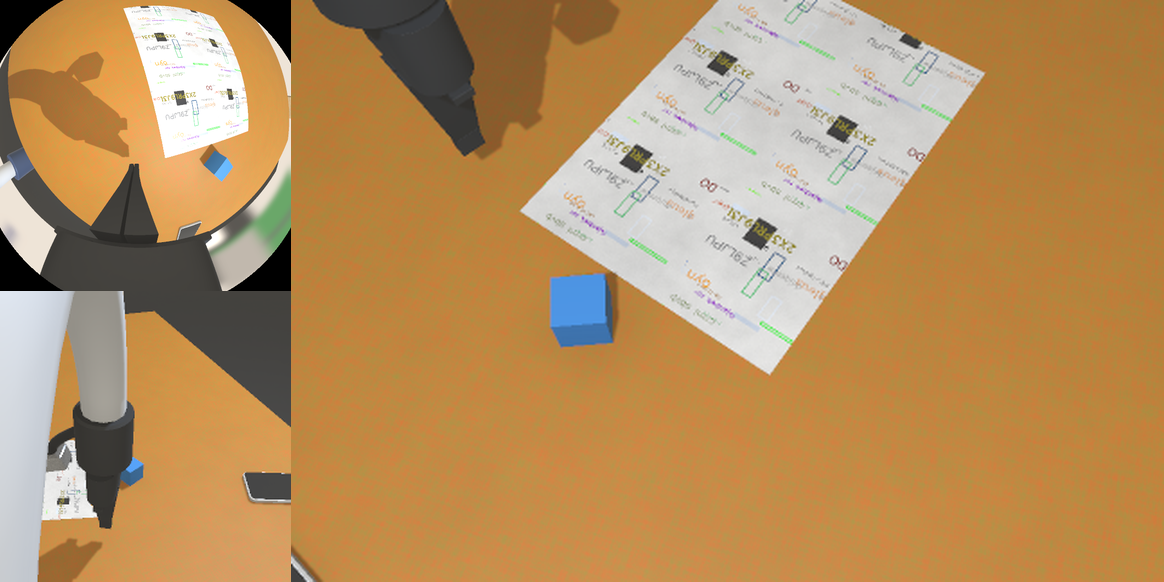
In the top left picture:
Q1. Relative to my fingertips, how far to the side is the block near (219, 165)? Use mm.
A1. right 129 millimetres

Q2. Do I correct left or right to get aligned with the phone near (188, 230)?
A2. right

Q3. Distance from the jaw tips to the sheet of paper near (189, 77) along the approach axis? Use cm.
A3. 3.5 centimetres

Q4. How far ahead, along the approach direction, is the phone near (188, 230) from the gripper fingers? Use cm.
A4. 2.4 centimetres

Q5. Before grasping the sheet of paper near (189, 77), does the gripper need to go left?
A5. no

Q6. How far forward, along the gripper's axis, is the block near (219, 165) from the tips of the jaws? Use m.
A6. 0.006 metres

